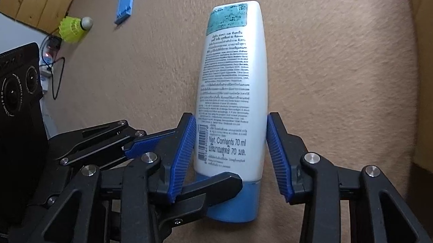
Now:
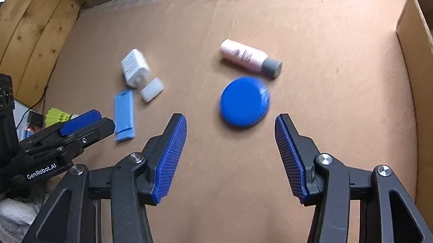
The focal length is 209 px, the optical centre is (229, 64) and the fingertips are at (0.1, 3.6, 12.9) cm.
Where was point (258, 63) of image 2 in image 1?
out of view
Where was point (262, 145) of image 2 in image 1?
out of view
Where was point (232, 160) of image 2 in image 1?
[207, 7]
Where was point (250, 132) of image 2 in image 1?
out of view
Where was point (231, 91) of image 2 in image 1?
out of view
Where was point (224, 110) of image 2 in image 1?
out of view
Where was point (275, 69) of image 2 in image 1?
out of view
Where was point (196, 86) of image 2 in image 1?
out of view
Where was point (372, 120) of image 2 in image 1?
out of view
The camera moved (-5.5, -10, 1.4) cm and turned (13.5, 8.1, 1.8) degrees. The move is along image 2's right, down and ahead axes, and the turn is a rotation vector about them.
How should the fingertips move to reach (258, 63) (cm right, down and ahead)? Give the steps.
In image 1: out of view, so can't triangulate
Depth ~ 20.8 cm
Right of the camera = (x - centre x) * depth / focal length = (258 - 229) * 20.8 / 209 = 2.9 cm
Down from the camera = (y - centre y) * depth / focal length = (63 - 64) * 20.8 / 209 = -0.1 cm
Offset = (right, down, depth) - fingertips = (2.9, -0.1, 20.8) - (0.1, 3.6, 12.9) = (2.8, -3.7, 7.9) cm
Between the fingers? no
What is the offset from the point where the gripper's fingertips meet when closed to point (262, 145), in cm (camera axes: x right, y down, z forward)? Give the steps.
In image 1: out of view, so can't triangulate
Depth ~ 18.5 cm
Right of the camera ~ 3.1 cm
Down from the camera ~ 7.7 cm
Offset = (right, down, depth) - fingertips = (3.1, 7.7, 18.5) - (0.1, 3.6, 12.9) = (3.0, 4.1, 5.6) cm
Between the fingers? no
